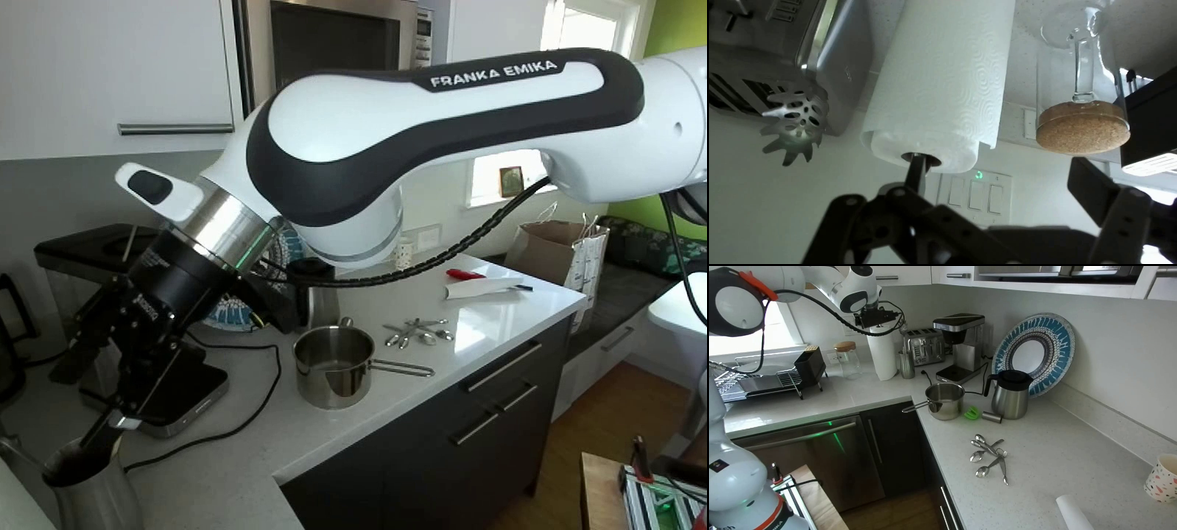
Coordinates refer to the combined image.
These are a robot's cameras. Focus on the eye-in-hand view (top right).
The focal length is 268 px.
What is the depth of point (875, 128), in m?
0.243
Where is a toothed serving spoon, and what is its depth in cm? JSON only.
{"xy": [795, 126], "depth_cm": 28.7}
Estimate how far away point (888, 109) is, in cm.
24.3
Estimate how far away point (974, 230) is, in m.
0.085
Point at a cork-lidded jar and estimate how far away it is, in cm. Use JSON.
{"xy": [1082, 128], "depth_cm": 33.7}
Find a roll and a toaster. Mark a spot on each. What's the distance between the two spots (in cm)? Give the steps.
Roll: at (943, 80), depth ~ 24.3 cm
Toaster: at (847, 70), depth ~ 43.8 cm
Difference in the image plane ~ 16.7 cm
Depth difference = 43.8 - 24.3 = 19.5 cm
Straight-line distance = sqrt(difference in the image plane**2 + depth difference**2) = sqrt(16.7**2 + 19.5**2) = 25.7 cm
